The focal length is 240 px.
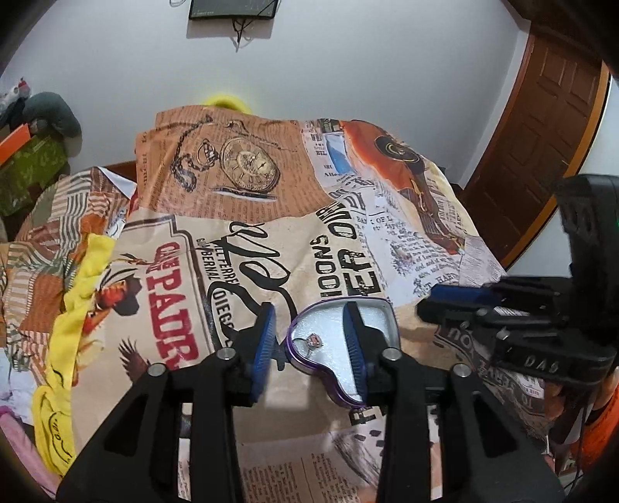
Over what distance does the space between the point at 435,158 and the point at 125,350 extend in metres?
2.095

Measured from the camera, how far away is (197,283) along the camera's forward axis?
20.7 centimetres

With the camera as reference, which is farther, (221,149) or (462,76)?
(462,76)

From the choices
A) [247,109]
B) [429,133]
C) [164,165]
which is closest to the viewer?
[164,165]

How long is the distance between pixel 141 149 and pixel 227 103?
34.26 inches

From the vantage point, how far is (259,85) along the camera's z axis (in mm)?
992

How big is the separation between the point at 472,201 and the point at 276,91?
1.879 meters

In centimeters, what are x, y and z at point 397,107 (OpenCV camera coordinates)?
(56.1, -91.1, 125.5)

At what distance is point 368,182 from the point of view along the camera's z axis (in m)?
0.430

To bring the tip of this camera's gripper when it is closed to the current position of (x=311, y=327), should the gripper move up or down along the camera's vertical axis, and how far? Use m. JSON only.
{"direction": "down", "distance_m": 0.032}

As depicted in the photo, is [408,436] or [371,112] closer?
[408,436]

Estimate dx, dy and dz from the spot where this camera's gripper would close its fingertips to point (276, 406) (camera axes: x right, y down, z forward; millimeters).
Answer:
(-27, 95, 33)

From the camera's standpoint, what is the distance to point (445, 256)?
1.023ft

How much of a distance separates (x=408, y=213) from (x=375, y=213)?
94 mm

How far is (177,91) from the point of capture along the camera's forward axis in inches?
34.02

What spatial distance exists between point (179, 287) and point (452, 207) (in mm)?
606

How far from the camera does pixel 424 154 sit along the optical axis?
1604mm

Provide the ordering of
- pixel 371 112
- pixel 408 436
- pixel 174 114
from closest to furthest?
pixel 408 436
pixel 174 114
pixel 371 112

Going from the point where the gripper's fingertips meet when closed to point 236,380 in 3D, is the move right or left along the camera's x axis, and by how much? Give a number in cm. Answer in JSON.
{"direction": "left", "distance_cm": 2.5}

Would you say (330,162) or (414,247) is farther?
(330,162)

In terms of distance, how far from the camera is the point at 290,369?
7.47 inches

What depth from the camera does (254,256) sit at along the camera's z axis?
27.3cm

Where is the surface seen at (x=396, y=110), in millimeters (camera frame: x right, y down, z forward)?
(558, -897, 1269)

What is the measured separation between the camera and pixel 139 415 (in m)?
0.046

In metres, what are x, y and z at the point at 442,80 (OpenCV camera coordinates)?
(0.898, -1.145, 1.114)

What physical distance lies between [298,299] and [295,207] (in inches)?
9.52

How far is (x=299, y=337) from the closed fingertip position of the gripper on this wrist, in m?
0.067
